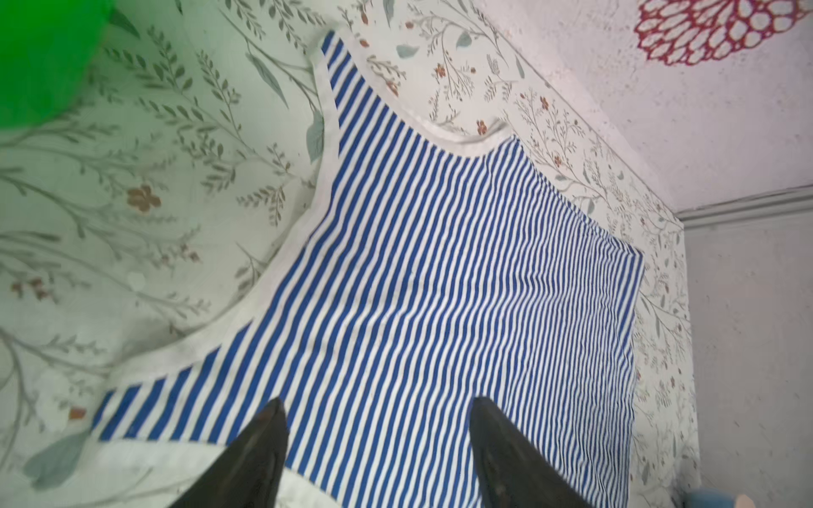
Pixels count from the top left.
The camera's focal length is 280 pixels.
Which half of the photo could you skip when looking for the part of the green basket at (49,30), right or left?
right
Suppose the image were accidentally flipped left-to-right. On which side of centre would the floral table cover at (156,191) then be, right or left?
right
